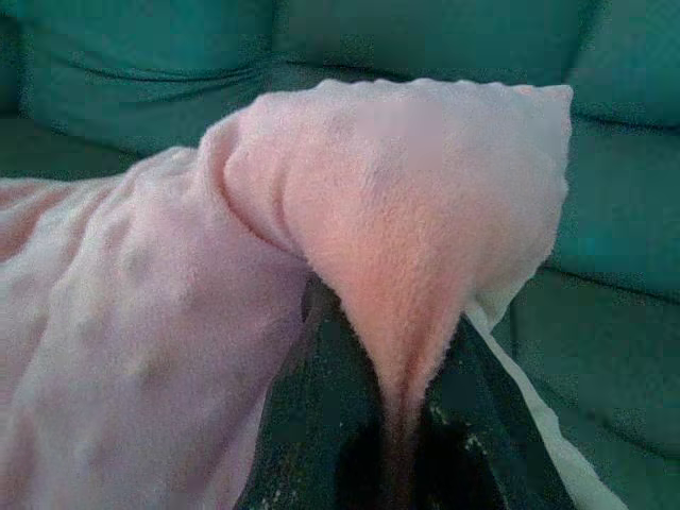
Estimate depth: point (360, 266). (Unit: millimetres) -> 68 mm
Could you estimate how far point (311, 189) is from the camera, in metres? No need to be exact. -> 0.08 m
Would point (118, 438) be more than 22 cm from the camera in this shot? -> No
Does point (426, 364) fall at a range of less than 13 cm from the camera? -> Yes
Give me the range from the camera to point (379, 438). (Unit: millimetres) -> 61 mm
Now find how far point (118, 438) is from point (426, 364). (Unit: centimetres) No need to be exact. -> 7 cm
